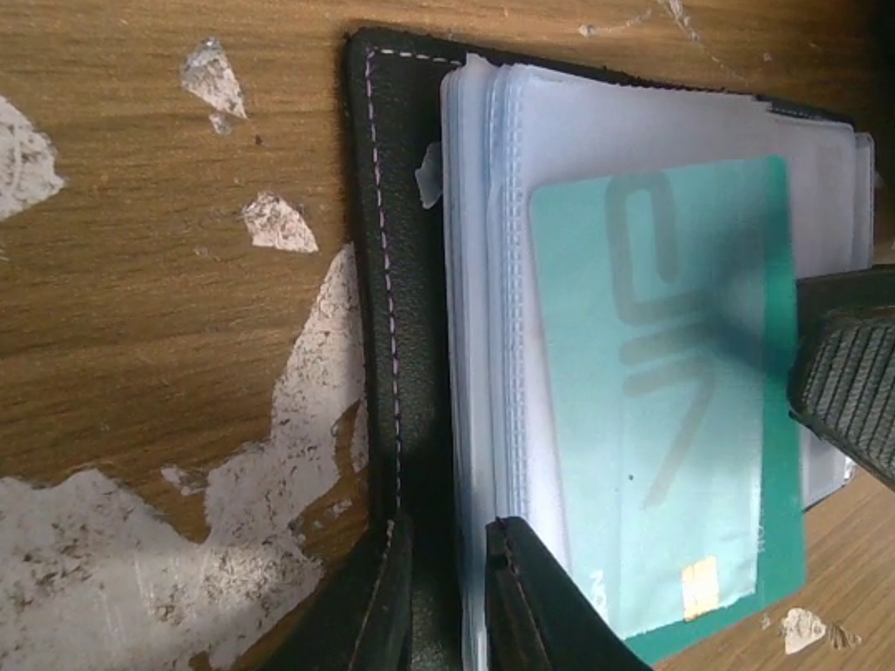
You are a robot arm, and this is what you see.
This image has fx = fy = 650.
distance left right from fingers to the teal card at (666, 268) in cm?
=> 3.6 centimeters to the right, more or less.
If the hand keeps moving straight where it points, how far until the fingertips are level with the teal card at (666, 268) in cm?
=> I'd say 3.1 centimeters.
